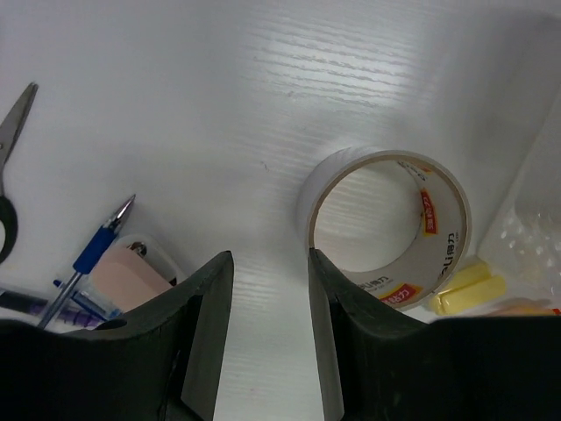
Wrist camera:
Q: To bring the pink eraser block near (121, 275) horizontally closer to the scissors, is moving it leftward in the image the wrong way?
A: no
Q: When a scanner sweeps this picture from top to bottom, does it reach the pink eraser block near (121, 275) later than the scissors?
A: yes
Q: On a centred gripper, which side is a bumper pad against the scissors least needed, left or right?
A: right
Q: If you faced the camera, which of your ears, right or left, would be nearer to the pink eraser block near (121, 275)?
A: right
